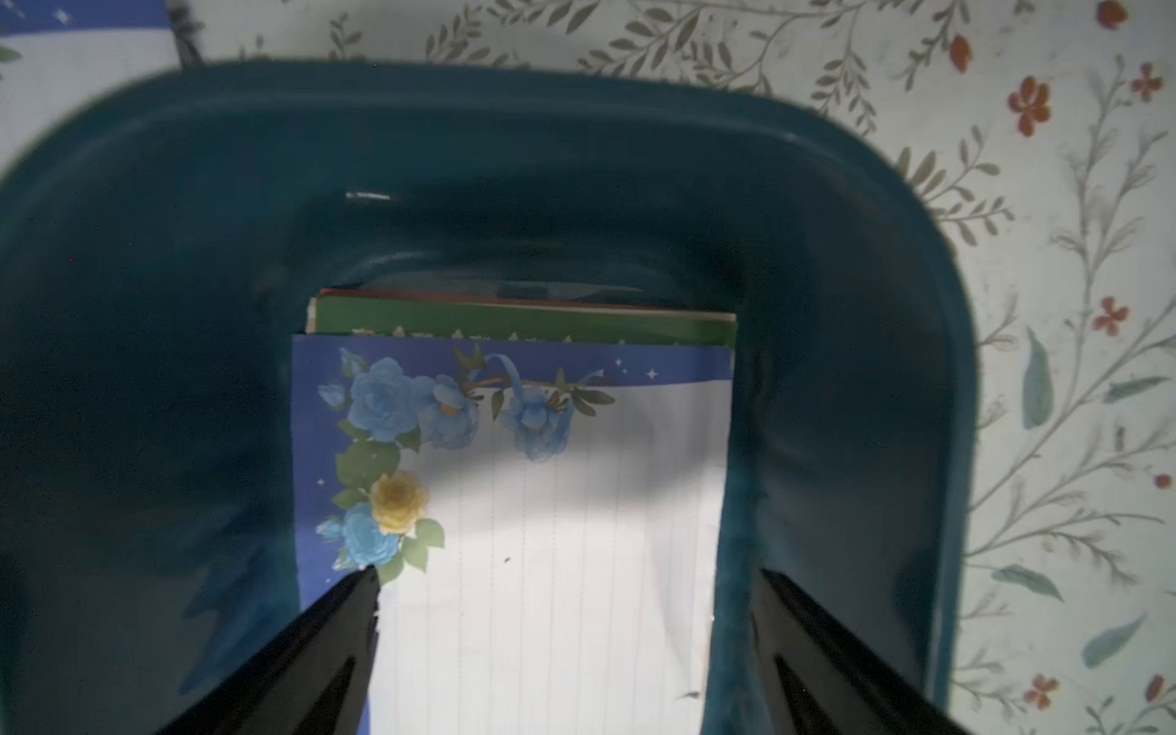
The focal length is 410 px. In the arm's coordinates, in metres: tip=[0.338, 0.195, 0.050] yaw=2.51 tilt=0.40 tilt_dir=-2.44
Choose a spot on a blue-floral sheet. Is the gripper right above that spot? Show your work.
Blue-floral sheet: at (558, 511)
Spot straight below the gripper: (561, 524)
Offset right in the image ≈ -0.001 m
Offset up in the image ≈ 0.004 m
Image right, in the arm's axes = (cos(yaw), sin(yaw)) = (cos(2.51), sin(2.51)) = (-0.807, 0.590)
Image up, in the arm's axes = (-sin(yaw), cos(yaw)) = (-0.590, -0.807)
Move = offset right * image right + offset up * image up = -0.001 * (-0.807, 0.590) + 0.004 * (-0.590, -0.807) = (-0.002, -0.004) m
Target = tip + move = (0.338, 0.195) + (-0.002, -0.004) = (0.336, 0.191) m
Distance to move = sqrt((-0.002)^2 + (-0.004)^2) = 0.004 m
Lined up (within 0.02 m)? 0.004 < 0.02, so yes
